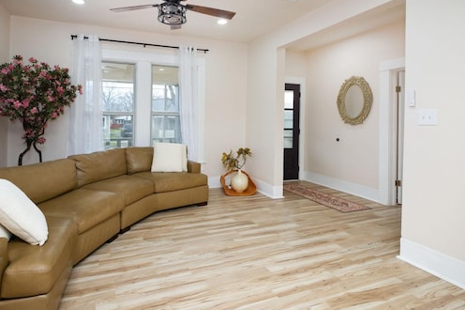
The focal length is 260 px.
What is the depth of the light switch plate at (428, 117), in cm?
227.0
